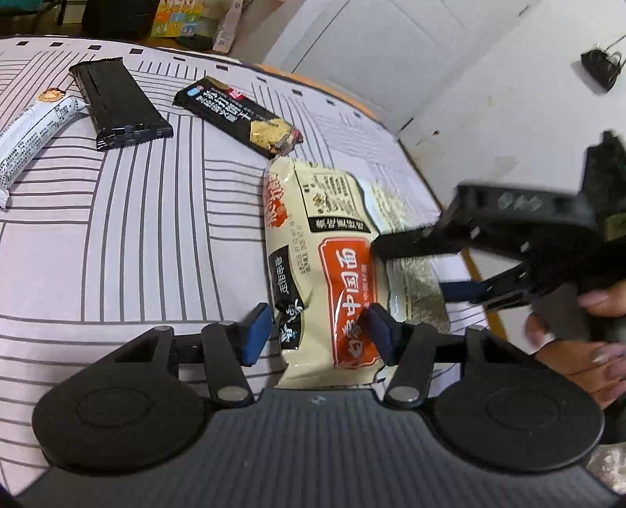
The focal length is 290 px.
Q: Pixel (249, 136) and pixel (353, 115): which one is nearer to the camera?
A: pixel (249, 136)
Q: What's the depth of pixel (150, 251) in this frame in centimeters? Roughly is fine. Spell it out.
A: fourteen centimetres
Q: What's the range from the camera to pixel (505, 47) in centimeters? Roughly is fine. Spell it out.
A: one hundred seven centimetres
